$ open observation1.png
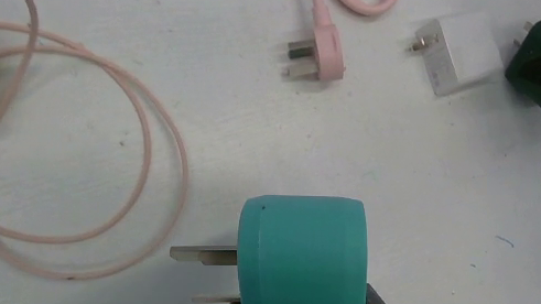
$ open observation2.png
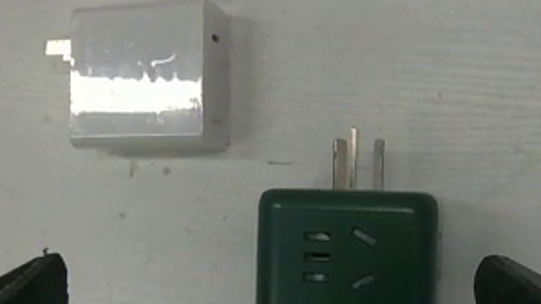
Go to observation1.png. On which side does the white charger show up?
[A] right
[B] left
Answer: [A]
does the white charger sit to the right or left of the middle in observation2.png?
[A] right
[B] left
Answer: [B]
